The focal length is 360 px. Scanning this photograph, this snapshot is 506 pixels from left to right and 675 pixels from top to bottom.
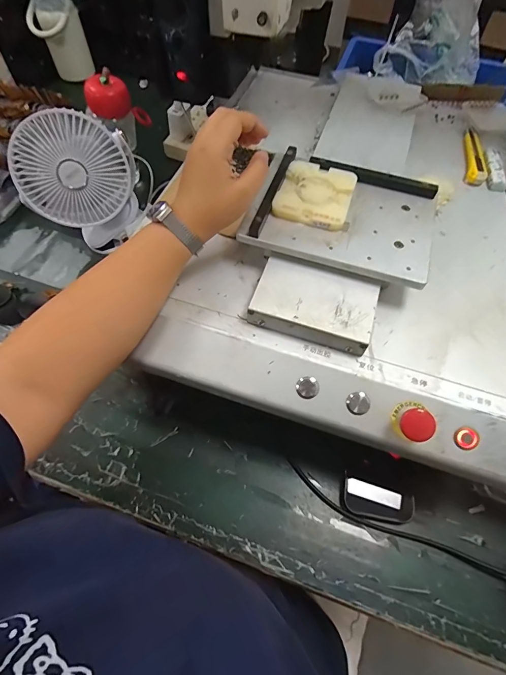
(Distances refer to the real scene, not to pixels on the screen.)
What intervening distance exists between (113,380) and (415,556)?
1.375 feet

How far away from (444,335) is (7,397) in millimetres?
398

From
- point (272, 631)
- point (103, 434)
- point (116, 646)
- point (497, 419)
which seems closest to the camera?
point (116, 646)

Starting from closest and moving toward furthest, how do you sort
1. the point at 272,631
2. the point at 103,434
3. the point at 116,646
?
the point at 116,646 < the point at 272,631 < the point at 103,434

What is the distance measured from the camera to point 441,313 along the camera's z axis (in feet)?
1.252

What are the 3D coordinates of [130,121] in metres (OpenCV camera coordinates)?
(-0.206, -0.362, 0.608)

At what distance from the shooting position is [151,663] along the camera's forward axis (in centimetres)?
21.0

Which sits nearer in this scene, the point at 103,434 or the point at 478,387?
the point at 478,387

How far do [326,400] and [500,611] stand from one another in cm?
29.2

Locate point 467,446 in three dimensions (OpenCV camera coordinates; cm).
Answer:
(19.4, 9.9, 32.9)

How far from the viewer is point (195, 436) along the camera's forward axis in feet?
1.504

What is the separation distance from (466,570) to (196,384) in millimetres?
354

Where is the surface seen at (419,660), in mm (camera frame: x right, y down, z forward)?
(442, 856, 965)

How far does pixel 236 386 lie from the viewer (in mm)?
361

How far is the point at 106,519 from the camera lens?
31.1 centimetres

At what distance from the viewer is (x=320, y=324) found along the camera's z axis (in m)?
0.347

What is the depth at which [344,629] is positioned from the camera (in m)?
0.499

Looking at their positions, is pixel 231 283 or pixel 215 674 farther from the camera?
pixel 231 283

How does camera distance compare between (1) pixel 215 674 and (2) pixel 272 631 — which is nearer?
(1) pixel 215 674

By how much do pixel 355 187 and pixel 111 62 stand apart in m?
0.878

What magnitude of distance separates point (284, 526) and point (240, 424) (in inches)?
5.04

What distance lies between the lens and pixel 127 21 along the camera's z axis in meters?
0.814

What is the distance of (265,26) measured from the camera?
1.108 feet
